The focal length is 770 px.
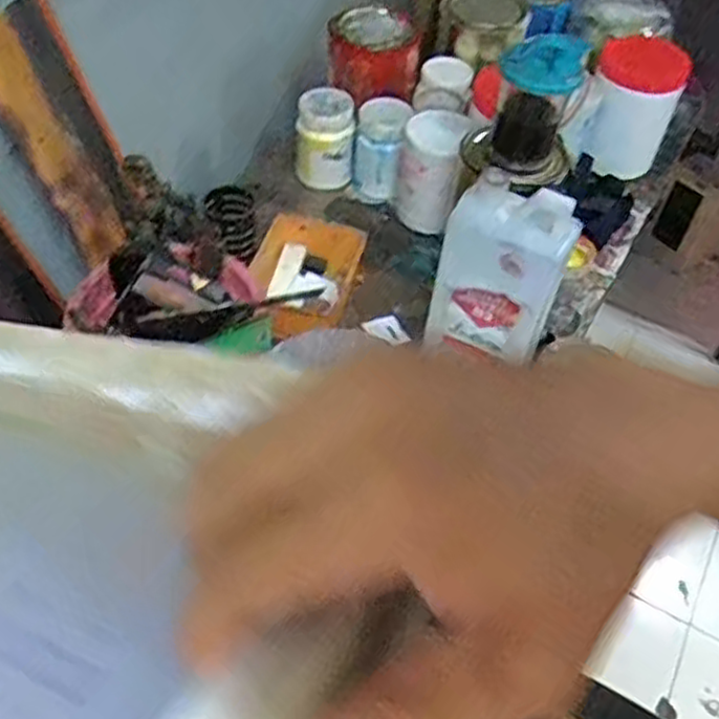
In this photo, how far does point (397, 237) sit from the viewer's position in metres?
0.880

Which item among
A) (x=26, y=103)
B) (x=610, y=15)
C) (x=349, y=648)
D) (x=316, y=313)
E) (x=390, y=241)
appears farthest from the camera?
(x=610, y=15)

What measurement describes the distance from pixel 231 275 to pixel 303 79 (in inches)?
20.57

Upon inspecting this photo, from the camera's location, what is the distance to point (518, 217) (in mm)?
586

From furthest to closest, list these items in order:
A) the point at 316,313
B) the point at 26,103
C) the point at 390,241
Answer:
the point at 390,241 > the point at 316,313 > the point at 26,103

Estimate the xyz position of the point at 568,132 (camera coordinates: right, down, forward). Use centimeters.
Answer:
(24.7, -26.8, 90.9)

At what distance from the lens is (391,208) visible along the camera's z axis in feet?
2.928

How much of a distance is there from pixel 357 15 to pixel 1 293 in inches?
21.50

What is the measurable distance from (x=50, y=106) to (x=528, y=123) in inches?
16.72

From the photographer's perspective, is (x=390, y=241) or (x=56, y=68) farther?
(x=390, y=241)

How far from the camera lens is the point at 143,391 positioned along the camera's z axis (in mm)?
292

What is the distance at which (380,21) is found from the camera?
0.897 meters

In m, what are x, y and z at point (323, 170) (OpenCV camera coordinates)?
(-0.043, -0.225, 0.914)

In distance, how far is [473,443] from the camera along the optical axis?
176mm

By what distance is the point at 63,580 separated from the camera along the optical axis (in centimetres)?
27.5

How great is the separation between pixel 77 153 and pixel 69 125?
0.024 m

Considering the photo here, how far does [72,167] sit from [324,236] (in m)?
0.253

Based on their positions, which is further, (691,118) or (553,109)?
(691,118)

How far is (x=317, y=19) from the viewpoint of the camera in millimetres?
1055

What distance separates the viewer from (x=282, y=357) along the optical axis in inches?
26.31

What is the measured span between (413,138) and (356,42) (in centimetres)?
15.2

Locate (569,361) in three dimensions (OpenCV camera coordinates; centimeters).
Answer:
(5.4, 0.0, 19.9)
